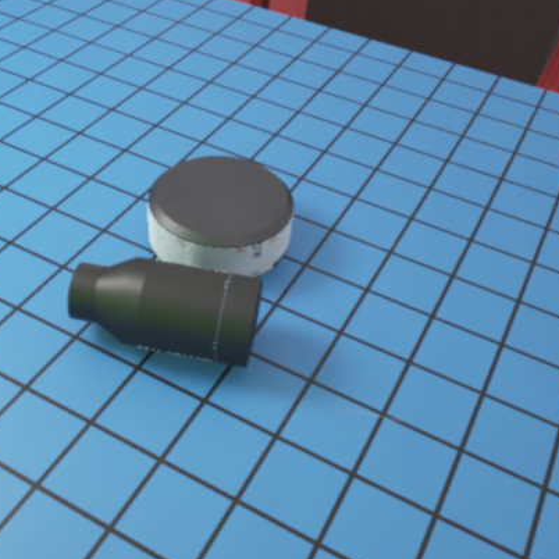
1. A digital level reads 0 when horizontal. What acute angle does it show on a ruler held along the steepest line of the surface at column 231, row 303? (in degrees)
25
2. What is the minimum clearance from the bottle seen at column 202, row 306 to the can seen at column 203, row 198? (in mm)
20
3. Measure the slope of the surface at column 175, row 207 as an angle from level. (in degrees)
0
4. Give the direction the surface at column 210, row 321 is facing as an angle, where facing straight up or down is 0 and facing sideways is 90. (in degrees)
52
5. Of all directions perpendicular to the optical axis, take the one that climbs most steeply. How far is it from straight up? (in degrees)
43
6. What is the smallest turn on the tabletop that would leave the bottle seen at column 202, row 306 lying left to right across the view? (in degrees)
8
